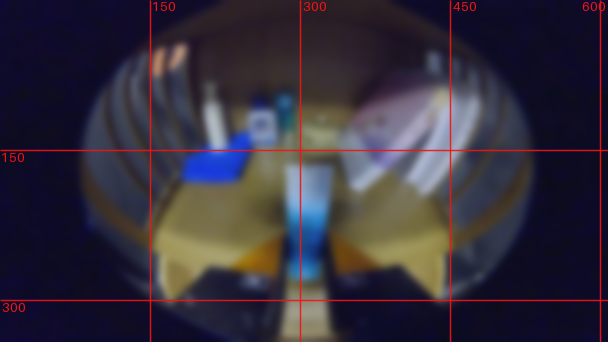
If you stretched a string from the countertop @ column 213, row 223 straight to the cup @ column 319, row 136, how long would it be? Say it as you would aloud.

Twenty-four centimetres

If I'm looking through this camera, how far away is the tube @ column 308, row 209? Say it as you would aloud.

Eleven centimetres

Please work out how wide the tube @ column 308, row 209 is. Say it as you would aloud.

Three centimetres

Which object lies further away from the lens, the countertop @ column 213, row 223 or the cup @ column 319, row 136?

The cup

